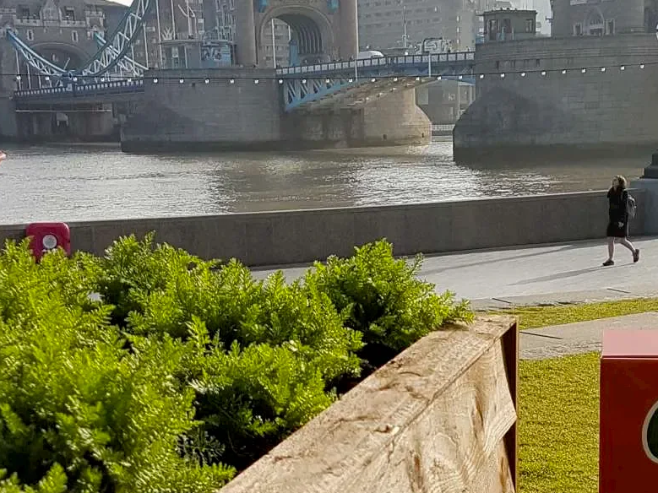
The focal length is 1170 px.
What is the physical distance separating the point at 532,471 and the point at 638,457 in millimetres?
2844

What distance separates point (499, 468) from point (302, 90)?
7305cm

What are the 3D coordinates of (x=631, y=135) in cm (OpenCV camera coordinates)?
(1501, -554, 5743)

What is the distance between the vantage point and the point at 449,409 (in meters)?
2.33

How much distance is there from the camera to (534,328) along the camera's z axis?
27.4ft

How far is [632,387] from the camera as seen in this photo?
90.5 inches

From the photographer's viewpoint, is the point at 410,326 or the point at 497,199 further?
the point at 497,199

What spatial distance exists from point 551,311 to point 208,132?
224ft

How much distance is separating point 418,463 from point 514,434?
0.82 metres

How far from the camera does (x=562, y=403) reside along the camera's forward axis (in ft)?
19.9

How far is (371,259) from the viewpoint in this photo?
10.7 ft

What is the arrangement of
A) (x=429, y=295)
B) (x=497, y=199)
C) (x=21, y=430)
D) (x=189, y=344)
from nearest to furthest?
1. (x=21, y=430)
2. (x=189, y=344)
3. (x=429, y=295)
4. (x=497, y=199)

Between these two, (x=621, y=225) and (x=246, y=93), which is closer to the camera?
(x=621, y=225)

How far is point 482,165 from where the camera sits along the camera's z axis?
54.5m

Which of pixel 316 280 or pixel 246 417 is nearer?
pixel 246 417

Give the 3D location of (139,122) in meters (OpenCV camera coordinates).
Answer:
(-12.31, -8.07, 78.73)

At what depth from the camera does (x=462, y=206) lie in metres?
15.7

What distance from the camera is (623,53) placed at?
192 ft

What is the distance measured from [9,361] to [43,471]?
14.8 inches

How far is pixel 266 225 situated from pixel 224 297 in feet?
38.0

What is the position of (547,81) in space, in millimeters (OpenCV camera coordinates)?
(11319, -8548, 60301)

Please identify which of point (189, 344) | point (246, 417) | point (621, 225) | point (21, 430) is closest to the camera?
point (21, 430)

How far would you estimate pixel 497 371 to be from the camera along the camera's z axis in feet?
9.03
